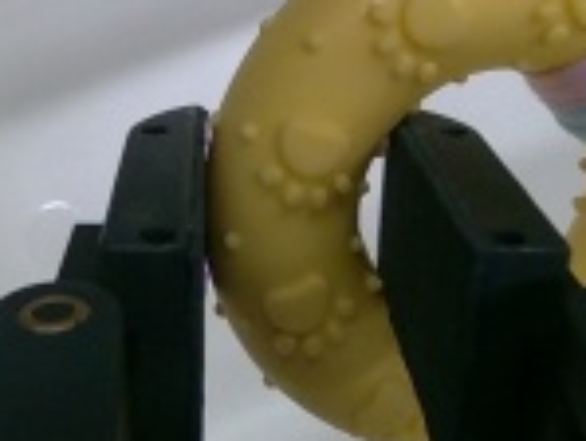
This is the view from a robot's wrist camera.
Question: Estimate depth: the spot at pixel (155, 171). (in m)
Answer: Approximately 0.090 meters.

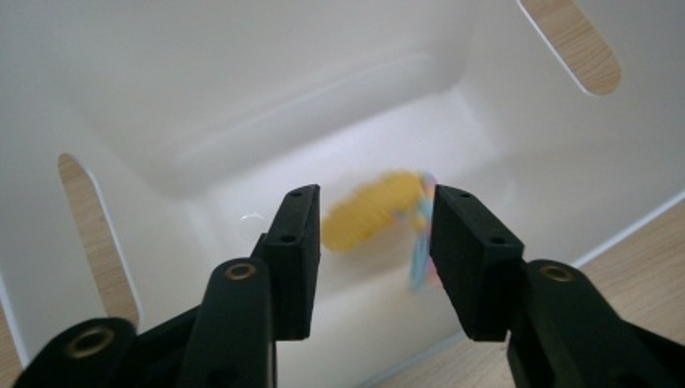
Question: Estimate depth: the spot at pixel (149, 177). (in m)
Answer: Approximately 0.231 meters.

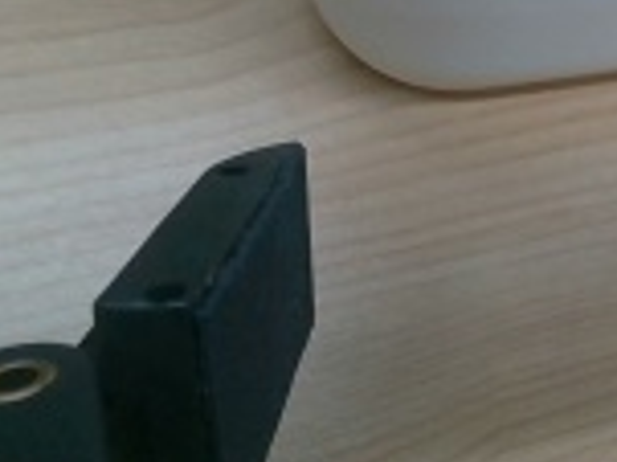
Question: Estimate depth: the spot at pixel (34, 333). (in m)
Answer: Approximately 0.182 meters.

